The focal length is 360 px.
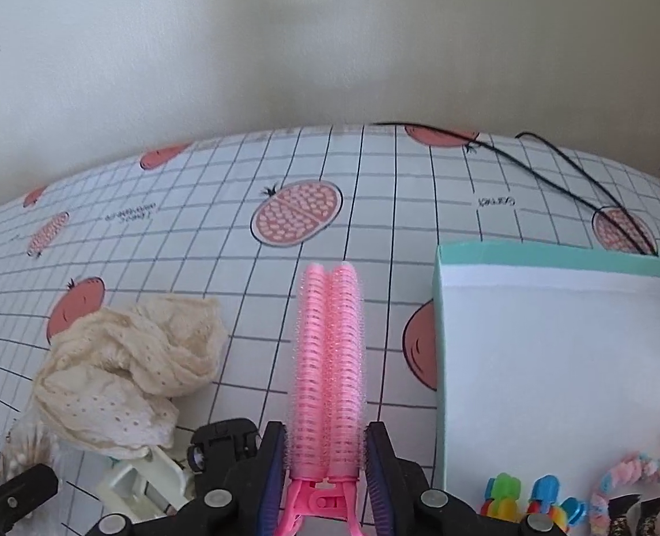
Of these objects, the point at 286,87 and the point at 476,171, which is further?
the point at 286,87

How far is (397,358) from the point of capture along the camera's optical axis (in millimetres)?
172

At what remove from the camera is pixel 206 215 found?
10.54 inches

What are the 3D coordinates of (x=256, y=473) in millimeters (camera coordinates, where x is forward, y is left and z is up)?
(80, 19, -53)

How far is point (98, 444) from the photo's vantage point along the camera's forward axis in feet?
0.37

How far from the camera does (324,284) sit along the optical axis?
0.435 feet

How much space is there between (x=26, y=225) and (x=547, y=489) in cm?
59.2

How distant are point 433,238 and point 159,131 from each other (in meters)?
0.40

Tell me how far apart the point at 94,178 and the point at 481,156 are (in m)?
0.43

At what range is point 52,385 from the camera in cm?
12.3

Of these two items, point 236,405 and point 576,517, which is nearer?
point 576,517

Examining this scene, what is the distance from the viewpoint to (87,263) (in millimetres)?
267

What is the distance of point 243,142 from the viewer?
329mm

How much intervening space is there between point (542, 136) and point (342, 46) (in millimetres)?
233

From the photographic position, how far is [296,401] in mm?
109

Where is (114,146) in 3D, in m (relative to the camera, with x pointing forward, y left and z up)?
(0.440, 0.314, 0.198)

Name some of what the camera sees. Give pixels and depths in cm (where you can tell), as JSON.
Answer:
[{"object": "hair roller clip", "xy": [328, 370], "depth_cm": 11.2}, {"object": "cream lace cloth", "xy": [131, 370]}]

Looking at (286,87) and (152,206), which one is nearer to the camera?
(152,206)
